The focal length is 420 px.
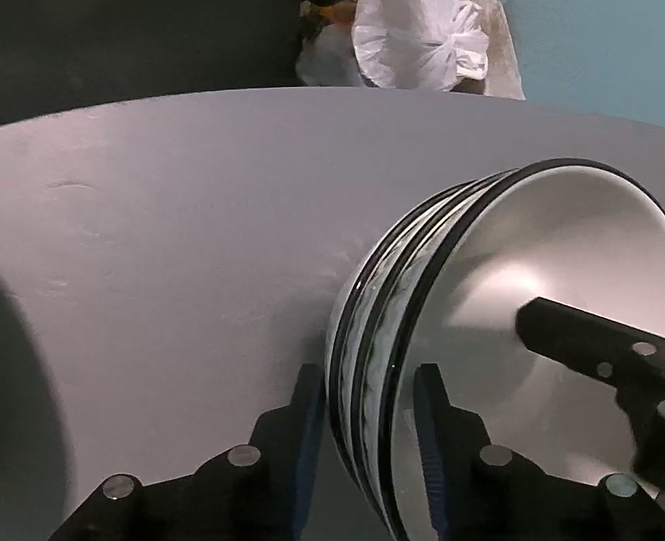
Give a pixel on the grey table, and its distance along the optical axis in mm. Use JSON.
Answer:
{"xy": [150, 245], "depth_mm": 146}

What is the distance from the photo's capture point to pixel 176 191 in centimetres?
14.8

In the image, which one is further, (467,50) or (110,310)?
(467,50)

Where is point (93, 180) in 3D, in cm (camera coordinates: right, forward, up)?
(-9.2, 14.0, 3.4)

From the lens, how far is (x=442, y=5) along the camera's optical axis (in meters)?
0.499

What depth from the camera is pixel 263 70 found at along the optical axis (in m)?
0.384

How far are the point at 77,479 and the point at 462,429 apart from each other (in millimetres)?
155

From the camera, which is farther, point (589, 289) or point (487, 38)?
point (487, 38)

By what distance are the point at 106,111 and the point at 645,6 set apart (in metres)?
0.471

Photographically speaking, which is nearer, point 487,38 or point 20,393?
point 20,393

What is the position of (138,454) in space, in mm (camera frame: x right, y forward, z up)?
(-78, 144, -72)

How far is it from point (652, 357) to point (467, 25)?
57.5 cm

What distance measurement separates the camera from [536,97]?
0.485 metres

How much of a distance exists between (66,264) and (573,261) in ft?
0.584

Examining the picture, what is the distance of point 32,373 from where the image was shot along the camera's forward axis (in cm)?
13.4

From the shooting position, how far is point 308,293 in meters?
0.160

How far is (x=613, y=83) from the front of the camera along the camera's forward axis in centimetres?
35.3

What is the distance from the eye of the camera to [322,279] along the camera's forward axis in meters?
0.162
